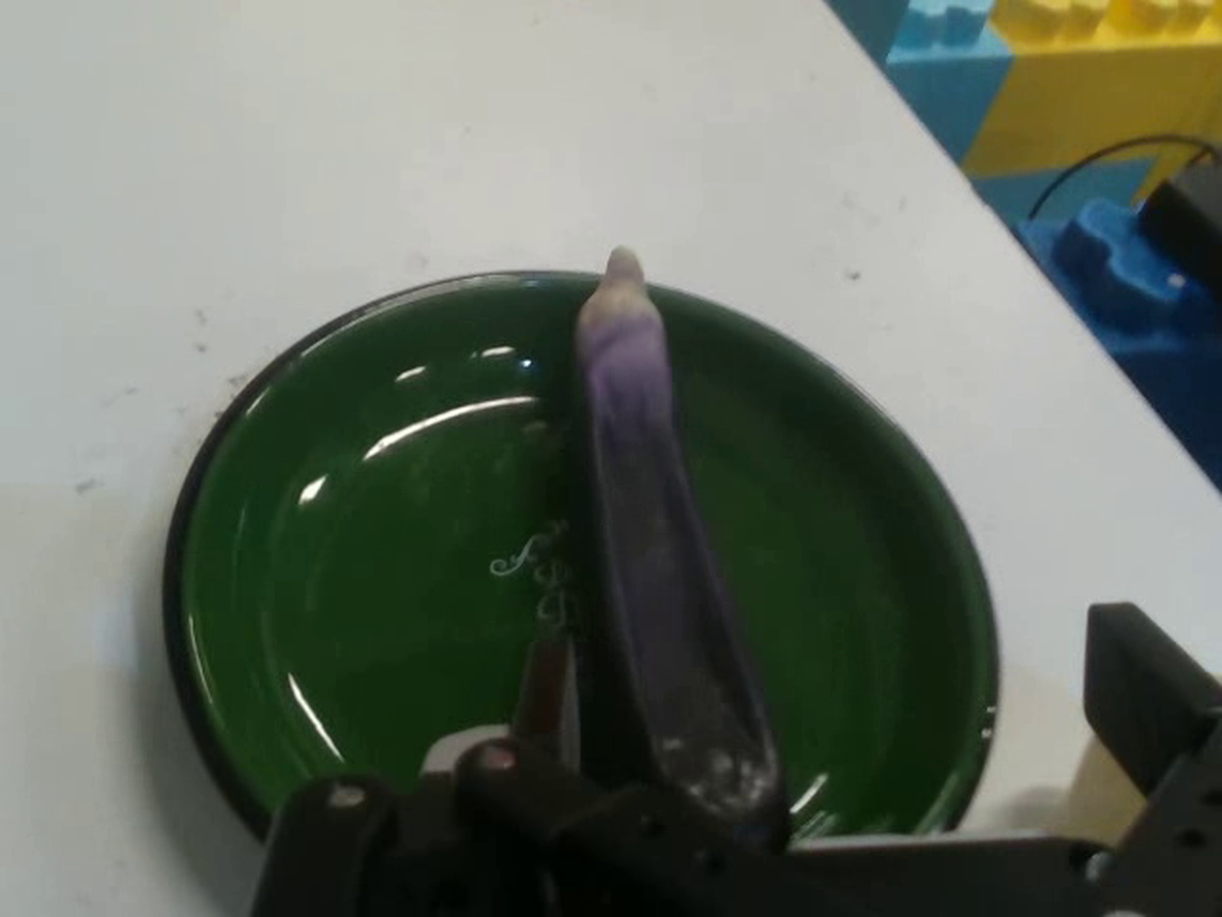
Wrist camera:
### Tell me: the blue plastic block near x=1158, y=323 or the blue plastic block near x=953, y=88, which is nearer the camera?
The blue plastic block near x=1158, y=323.

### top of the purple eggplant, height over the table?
4.4 cm.

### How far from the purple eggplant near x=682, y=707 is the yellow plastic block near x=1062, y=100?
112.2 cm.

